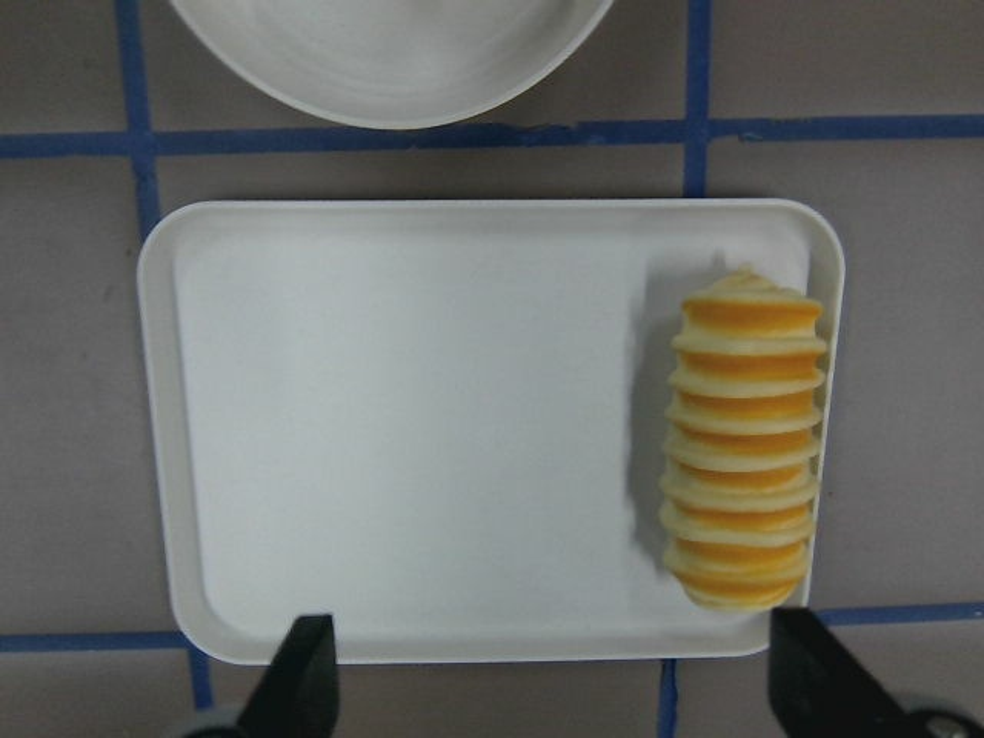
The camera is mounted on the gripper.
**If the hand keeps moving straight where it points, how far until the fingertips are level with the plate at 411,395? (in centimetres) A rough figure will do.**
It's 18 centimetres.

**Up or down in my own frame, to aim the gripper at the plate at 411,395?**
Shift up.

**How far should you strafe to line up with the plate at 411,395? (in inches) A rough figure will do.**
2 inches to the left, roughly.

